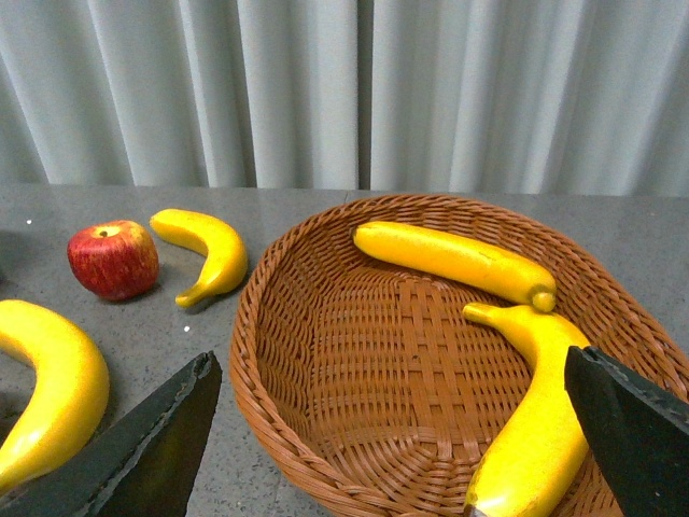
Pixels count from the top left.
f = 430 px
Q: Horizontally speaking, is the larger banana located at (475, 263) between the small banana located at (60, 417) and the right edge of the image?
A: Yes
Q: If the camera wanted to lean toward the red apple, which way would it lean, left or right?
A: Left
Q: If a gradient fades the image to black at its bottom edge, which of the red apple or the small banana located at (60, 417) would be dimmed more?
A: The small banana
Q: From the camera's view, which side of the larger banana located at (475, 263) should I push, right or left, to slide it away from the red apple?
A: Left
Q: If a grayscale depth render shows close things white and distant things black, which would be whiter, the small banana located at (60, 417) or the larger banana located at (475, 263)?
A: The small banana
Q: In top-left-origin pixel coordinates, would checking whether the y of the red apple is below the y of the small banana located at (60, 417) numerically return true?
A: Yes
